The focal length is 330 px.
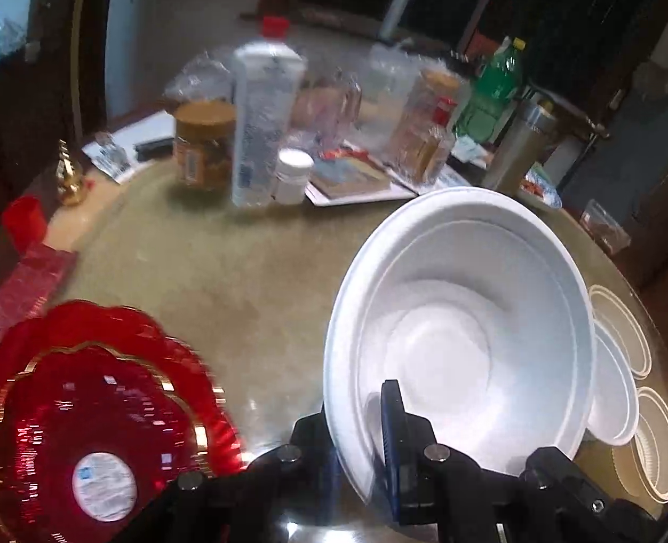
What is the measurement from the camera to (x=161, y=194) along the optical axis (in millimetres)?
346

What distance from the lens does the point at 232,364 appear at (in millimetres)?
239

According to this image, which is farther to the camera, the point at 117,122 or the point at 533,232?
the point at 117,122

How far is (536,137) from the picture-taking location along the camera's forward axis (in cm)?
41.0

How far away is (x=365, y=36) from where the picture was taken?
1.162 metres

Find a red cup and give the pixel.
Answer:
(25, 220)

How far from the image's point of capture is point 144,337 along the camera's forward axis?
0.161 m

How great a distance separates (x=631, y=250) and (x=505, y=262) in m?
1.731

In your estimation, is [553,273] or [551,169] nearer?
[553,273]

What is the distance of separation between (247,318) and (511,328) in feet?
0.672

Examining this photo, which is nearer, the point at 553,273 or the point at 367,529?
the point at 553,273

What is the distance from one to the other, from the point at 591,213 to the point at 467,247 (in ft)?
2.806

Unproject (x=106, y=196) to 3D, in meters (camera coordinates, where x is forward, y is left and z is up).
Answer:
(0.326, 0.280, 0.098)

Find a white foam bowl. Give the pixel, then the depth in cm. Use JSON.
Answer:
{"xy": [462, 327], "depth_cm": 14.0}

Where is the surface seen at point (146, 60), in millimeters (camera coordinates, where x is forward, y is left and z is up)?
(1166, 928, 1045)

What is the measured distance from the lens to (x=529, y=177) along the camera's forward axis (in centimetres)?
62.1

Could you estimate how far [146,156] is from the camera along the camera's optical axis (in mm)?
380

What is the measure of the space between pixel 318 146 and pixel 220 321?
0.847 feet

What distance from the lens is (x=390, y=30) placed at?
112.1 centimetres
